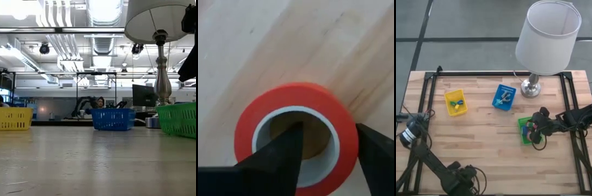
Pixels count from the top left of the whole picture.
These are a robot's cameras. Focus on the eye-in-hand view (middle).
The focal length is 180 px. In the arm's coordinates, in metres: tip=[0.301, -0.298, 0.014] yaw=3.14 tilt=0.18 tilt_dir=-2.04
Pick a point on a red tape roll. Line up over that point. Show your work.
Red tape roll: pixel (296, 94)
Going straight down, the gripper lands at: (329, 130)
Offset right in the picture ≈ -0.019 m
Offset up in the picture ≈ 0.026 m
Picture right, in the arm's axes = (cos(yaw), sin(yaw)) = (cos(3.14), sin(3.14)) = (-1.000, 0.002)
Picture up, in the arm's axes = (-sin(yaw), cos(yaw)) = (-0.002, -1.000)
Move = offset right × picture right + offset up × picture up = -0.019 × (-1.000, 0.002) + 0.026 × (-0.002, -1.000) = (0.019, -0.026) m
New position = tip + move = (0.301, -0.298) + (0.019, -0.026) = (0.320, -0.324) m
Length of the move = √(0.019² + (-0.026)²) = 0.032 m
Lined up already (within 0.02 m)? 0.032 ≥ 0.02, so no
